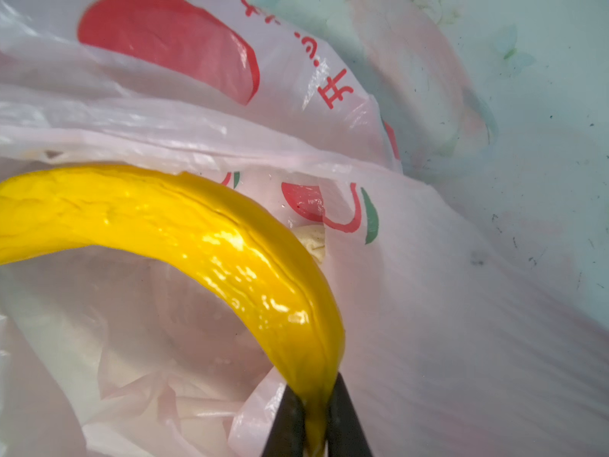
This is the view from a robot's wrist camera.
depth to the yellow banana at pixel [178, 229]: 7.2cm.
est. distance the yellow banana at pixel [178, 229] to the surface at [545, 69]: 36.5cm.
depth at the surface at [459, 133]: 24.3cm.
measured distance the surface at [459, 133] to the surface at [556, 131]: 10.8cm.
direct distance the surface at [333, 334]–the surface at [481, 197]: 23.8cm.
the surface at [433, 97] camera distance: 24.2cm.
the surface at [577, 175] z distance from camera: 25.5cm.
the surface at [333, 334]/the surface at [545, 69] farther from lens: The surface at [545, 69].
